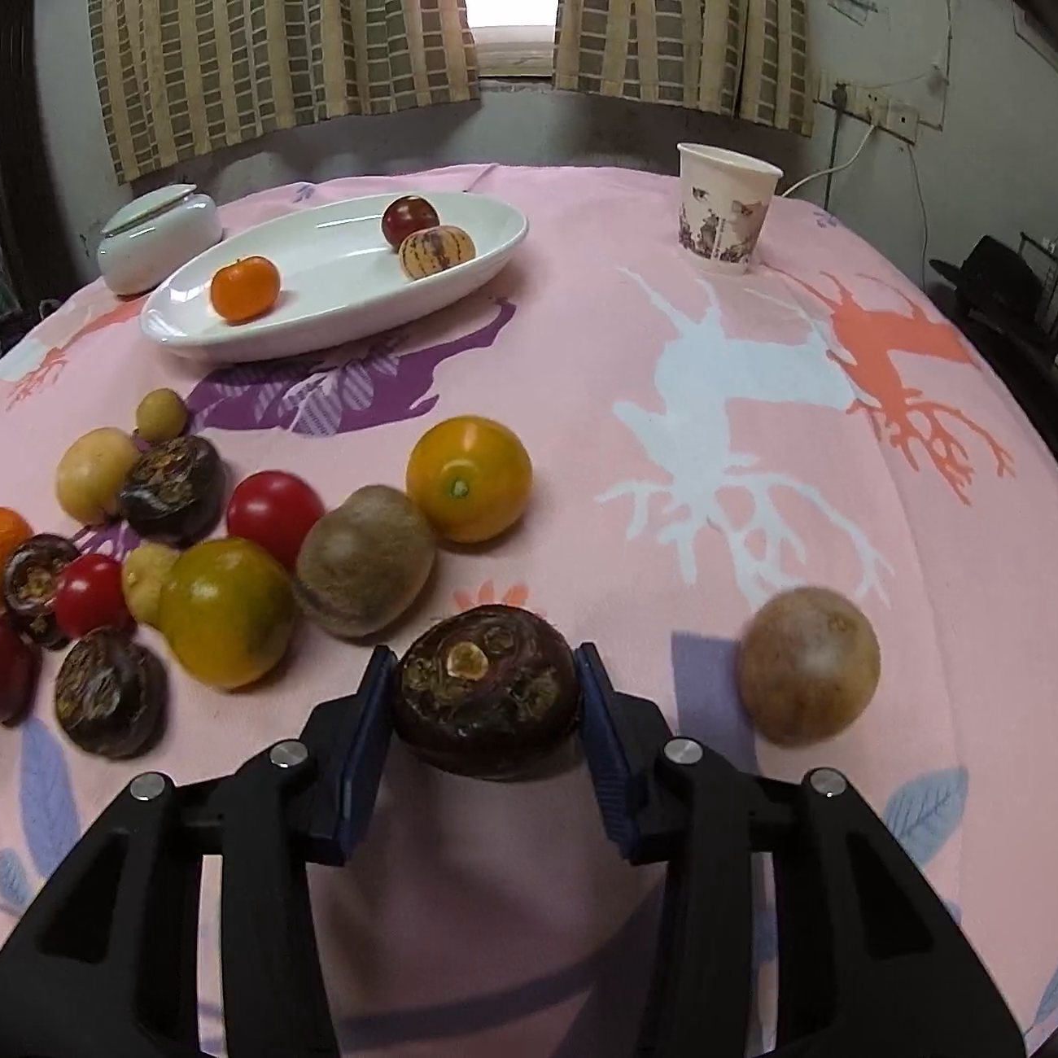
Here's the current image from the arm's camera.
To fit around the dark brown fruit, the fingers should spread 4.2 centimeters.
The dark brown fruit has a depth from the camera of 9.7 centimeters.
